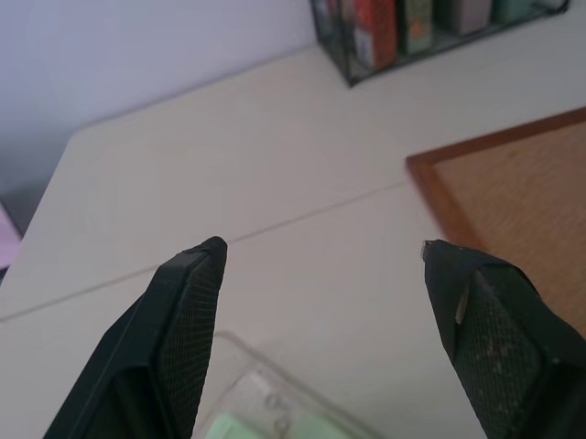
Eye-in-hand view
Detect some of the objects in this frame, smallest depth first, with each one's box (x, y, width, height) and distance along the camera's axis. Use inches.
1. brown cork board: [407, 108, 179, 229], 11.1 in
2. red box: [354, 0, 43, 70], 17.9 in
3. green box: [396, 0, 37, 55], 17.9 in

